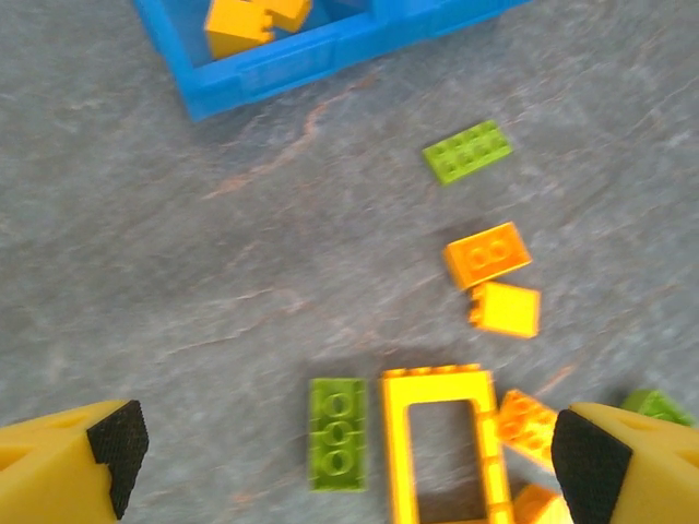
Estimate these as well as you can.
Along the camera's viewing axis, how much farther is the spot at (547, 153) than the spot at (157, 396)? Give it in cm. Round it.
The depth gap between the spot at (157, 396) and the farther spot at (547, 153) is 7 cm.
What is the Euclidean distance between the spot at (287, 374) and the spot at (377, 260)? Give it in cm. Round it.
The spot at (287, 374) and the spot at (377, 260) are 10 cm apart.
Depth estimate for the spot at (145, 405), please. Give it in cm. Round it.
The z-distance from the camera to the spot at (145, 405) is 27 cm.
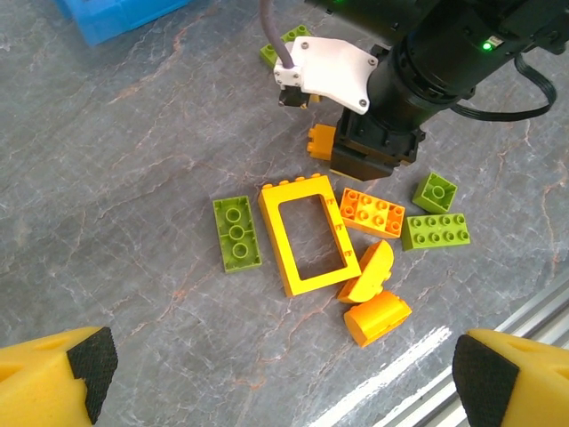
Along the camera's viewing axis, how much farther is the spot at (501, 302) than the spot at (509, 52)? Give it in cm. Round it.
The depth gap between the spot at (509, 52) and the farther spot at (501, 302) is 17 cm.
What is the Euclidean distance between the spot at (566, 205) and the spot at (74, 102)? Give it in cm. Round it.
The spot at (566, 205) and the spot at (74, 102) are 55 cm apart.
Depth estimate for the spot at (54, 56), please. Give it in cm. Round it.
The z-distance from the camera to the spot at (54, 56) is 35 cm.
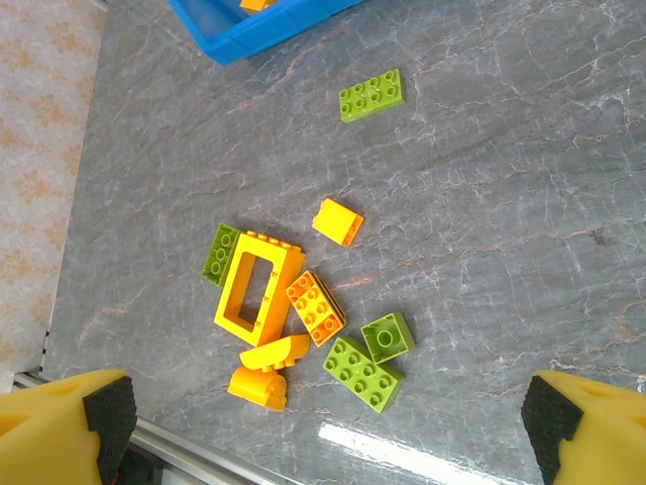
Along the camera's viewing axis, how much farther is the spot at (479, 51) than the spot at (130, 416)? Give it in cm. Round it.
The depth gap between the spot at (130, 416) and the farther spot at (479, 51) is 24 cm.
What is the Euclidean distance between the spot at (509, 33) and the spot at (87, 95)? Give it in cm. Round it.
The spot at (509, 33) and the spot at (87, 95) are 77 cm apart.
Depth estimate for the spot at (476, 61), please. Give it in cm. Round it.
The z-distance from the camera to the spot at (476, 61) is 34 cm.
